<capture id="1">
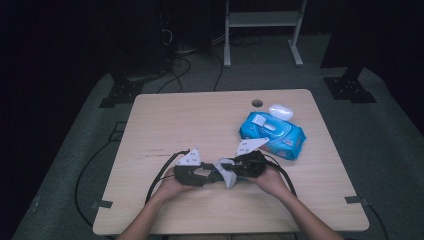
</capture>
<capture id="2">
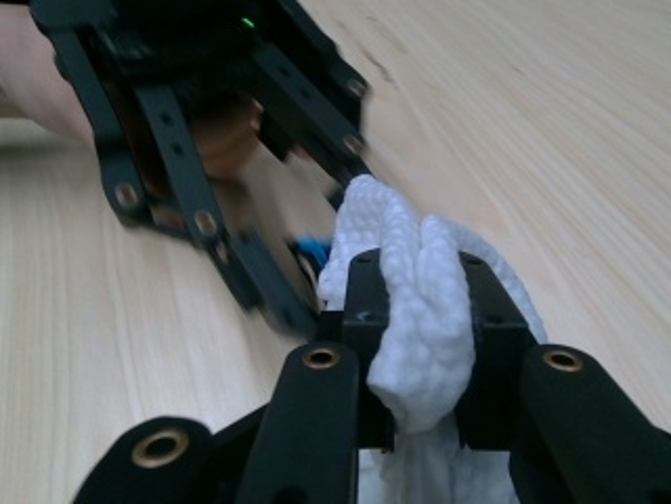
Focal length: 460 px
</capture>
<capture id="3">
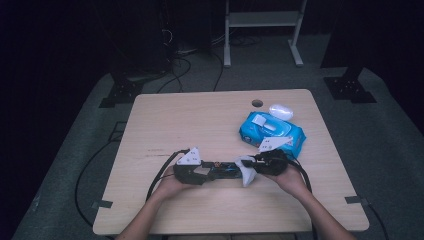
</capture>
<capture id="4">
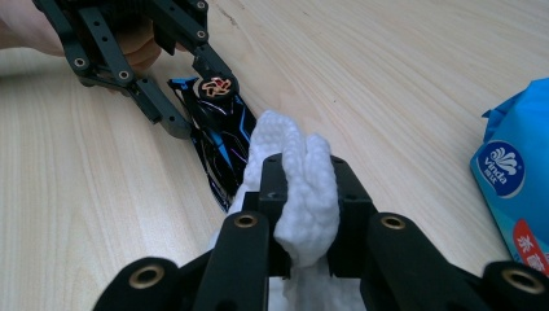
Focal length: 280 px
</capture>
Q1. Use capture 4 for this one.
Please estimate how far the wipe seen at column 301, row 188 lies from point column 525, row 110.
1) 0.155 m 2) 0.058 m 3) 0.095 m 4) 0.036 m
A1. 1

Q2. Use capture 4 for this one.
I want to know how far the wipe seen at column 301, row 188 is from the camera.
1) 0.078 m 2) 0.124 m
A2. 1

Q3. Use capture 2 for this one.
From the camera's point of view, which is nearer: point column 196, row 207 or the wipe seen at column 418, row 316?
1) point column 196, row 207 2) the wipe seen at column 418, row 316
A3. 2

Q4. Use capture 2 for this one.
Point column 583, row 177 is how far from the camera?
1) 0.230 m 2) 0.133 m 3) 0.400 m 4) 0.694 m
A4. 1

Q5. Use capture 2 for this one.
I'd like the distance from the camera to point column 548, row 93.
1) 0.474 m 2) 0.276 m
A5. 2

